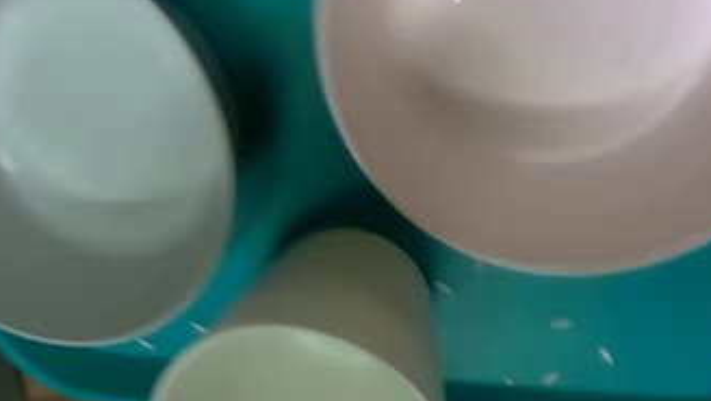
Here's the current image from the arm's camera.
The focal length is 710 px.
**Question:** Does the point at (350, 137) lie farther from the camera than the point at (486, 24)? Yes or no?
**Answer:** No.

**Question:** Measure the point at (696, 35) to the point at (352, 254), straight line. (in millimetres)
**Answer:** 111 millimetres.

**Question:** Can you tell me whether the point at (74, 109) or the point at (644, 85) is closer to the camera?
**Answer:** The point at (644, 85).

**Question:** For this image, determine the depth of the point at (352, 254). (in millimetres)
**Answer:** 210 millimetres.

